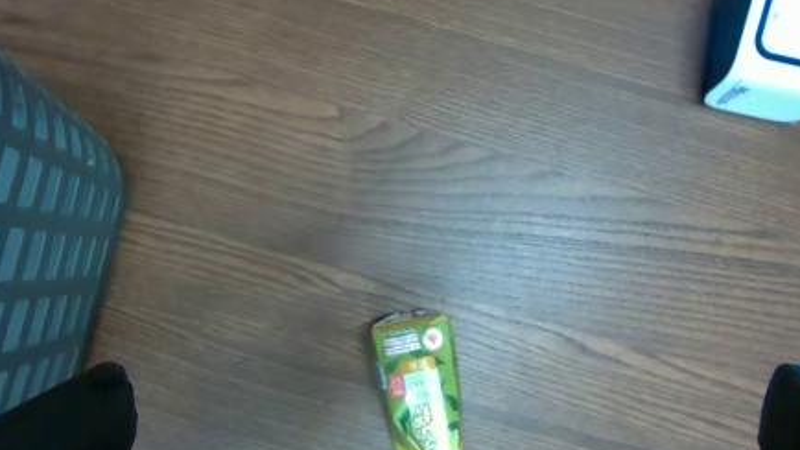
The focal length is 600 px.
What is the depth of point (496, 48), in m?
0.496
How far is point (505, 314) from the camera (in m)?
0.464
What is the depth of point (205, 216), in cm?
45.7
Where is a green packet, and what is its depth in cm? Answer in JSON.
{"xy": [411, 332], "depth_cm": 41.7}
